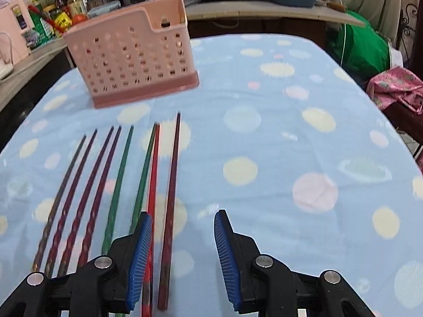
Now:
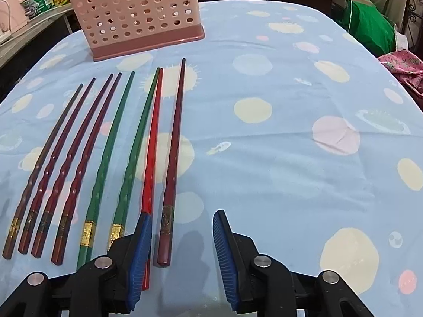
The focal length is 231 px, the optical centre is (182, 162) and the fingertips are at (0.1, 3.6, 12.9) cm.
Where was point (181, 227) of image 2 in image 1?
[177, 280]
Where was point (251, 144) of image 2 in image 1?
[237, 206]
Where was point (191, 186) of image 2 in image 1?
[184, 246]
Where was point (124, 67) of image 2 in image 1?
[124, 120]
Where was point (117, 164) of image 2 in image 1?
[121, 224]
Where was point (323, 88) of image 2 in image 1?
[307, 142]
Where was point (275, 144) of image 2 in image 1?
[258, 205]
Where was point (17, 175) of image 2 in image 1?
[31, 225]
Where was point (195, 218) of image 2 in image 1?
[188, 272]
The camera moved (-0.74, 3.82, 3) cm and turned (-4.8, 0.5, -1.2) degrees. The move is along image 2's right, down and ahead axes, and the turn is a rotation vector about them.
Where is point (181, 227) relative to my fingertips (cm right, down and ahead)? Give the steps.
Same point in image 1: (177, 280)
Lens distortion: too large to triangulate
Depth by eye ≈ 14.5 cm
Right of the camera = (x − centre x) × depth ÷ focal length = (181 − 182) × 14.5 ÷ 231 = -0.1 cm
Down from the camera = (y − centre y) × depth ÷ focal length = (227 − 162) × 14.5 ÷ 231 = 4.1 cm
Offset = (right, down, depth) − fingertips = (-0.1, 4.1, 14.5) − (0.1, 3.6, 12.9) = (-0.2, 0.5, 1.6) cm
Would closing now pinch that exact spot? maybe
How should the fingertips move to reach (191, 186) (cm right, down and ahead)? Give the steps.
Same point in image 1: (184, 246)
Lens distortion: too large to triangulate
Depth by eye ≈ 16.3 cm
Right of the camera = (x − centre x) × depth ÷ focal length = (191 − 182) × 16.3 ÷ 231 = 0.6 cm
Down from the camera = (y − centre y) × depth ÷ focal length = (186 − 162) × 16.3 ÷ 231 = 1.7 cm
Offset = (right, down, depth) − fingertips = (0.6, 1.7, 16.3) − (0.1, 3.6, 12.9) = (0.5, -1.9, 3.4) cm
Would closing now pinch that exact spot? no
